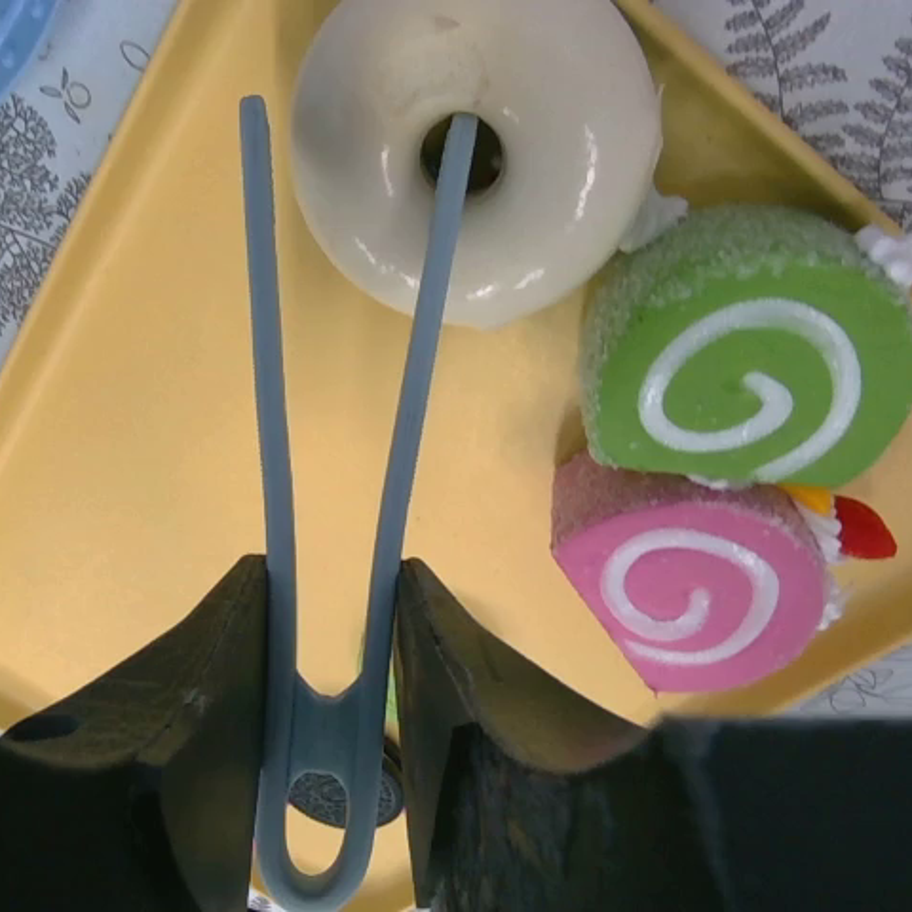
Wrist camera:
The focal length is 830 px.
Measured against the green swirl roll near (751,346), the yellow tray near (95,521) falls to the left in the image.
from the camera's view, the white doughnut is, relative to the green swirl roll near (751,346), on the left.
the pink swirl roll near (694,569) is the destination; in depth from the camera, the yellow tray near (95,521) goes closer
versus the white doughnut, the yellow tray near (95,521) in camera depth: farther
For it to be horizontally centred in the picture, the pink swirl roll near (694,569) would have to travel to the left.
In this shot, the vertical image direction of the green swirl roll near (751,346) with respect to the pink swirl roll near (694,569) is up.
